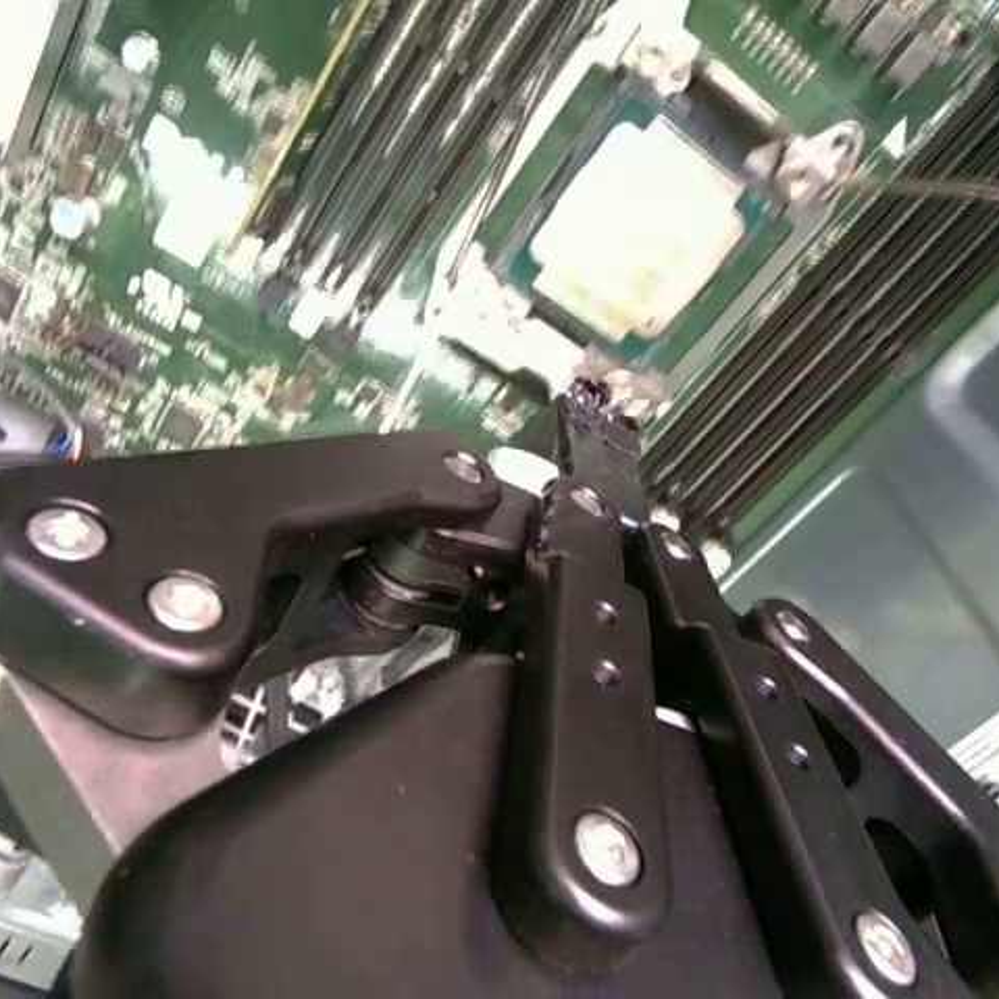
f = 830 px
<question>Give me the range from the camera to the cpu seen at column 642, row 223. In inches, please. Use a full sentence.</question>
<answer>From where the picture was taken, the cpu seen at column 642, row 223 is about 8.0 inches away.</answer>
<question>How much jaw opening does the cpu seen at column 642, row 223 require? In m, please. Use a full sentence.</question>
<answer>To fit around the cpu seen at column 642, row 223, the fingers should spread 0.043 metres.</answer>
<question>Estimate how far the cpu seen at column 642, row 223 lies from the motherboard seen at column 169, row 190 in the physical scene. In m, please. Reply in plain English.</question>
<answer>Straight-line distance, the motherboard seen at column 169, row 190 to the cpu seen at column 642, row 223: 0.120 metres.</answer>
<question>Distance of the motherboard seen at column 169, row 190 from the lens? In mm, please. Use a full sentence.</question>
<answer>Measured from the camera, the motherboard seen at column 169, row 190 is 209 millimetres away.</answer>
